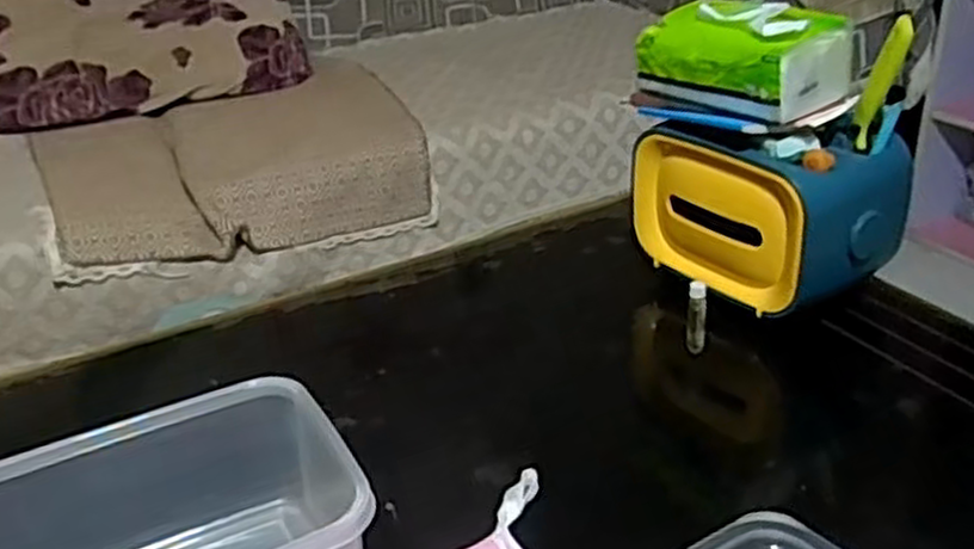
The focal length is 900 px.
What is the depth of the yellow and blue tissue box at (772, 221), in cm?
78.0
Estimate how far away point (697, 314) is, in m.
0.713
